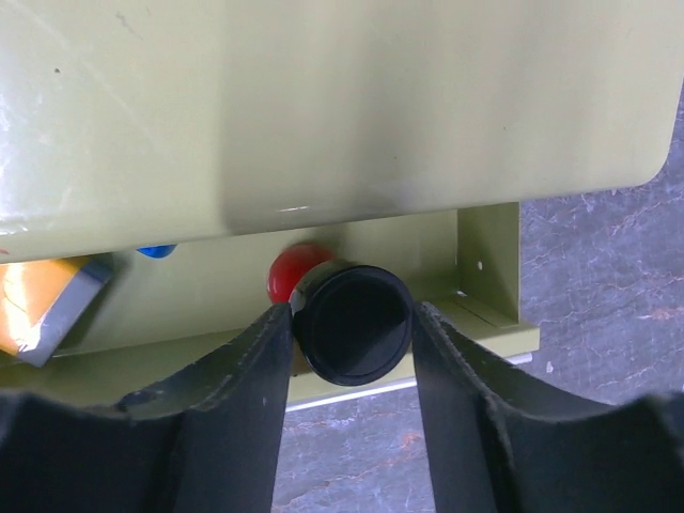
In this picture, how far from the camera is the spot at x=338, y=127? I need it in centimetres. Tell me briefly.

The camera is separated from the spot at x=338, y=127 by 11.3cm.

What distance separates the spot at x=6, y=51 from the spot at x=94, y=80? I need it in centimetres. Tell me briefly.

As the crow flies, the spot at x=6, y=51 to the spot at x=94, y=80 is 1.5cm.

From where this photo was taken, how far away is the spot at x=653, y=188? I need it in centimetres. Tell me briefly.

The spot at x=653, y=188 has a depth from the camera of 35.9cm.

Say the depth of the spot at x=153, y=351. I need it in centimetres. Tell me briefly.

The distance from the camera to the spot at x=153, y=351 is 21.0cm.

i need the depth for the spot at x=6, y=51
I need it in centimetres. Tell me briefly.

The camera is separated from the spot at x=6, y=51 by 9.2cm.

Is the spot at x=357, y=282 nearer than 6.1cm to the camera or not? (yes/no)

No.

